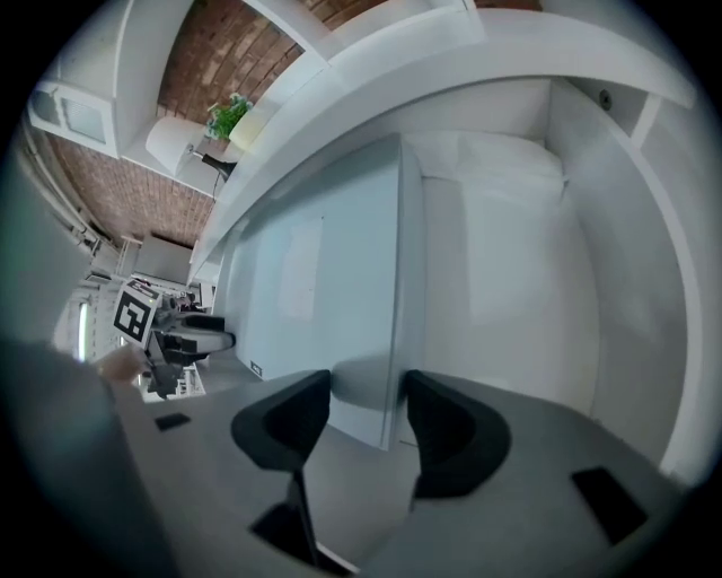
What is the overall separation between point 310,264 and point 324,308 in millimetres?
36

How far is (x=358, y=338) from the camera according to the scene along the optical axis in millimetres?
100

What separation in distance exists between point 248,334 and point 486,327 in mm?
215

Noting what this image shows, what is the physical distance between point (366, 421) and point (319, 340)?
6.1cm

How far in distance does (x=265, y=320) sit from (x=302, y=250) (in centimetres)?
7.6

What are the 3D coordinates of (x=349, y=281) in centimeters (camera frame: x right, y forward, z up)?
(-1.2, 10.8, 0.4)

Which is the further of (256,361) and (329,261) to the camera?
(256,361)

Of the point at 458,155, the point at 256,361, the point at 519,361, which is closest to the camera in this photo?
the point at 519,361

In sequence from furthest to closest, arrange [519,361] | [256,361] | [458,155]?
[256,361] → [458,155] → [519,361]

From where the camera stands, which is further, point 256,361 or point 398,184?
point 256,361

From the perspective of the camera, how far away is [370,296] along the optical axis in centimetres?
10.0

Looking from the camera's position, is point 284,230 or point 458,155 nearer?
point 458,155

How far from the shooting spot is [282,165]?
86 millimetres

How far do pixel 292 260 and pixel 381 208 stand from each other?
84 mm

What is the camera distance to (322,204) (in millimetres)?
127

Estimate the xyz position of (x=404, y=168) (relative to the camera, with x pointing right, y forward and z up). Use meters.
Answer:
(0.025, 0.101, 0.082)

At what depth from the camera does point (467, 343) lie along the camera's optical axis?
10.1 cm

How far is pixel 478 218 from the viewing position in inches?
4.29

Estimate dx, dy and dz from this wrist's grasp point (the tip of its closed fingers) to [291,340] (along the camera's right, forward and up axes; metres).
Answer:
(-0.054, 0.019, 0.012)

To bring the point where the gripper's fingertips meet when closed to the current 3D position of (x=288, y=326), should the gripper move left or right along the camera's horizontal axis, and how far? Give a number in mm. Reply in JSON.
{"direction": "left", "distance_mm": 59}

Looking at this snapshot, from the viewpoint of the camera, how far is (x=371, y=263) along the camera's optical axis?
4.01 inches

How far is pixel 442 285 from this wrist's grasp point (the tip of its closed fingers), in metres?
0.083

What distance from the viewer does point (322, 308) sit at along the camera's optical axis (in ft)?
0.378

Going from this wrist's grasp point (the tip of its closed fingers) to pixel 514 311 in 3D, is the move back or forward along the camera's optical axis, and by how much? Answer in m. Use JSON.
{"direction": "back", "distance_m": 0.019}

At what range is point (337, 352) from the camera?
105 millimetres

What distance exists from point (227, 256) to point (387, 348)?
0.396m

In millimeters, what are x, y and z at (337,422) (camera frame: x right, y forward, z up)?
(-20, 93, -88)
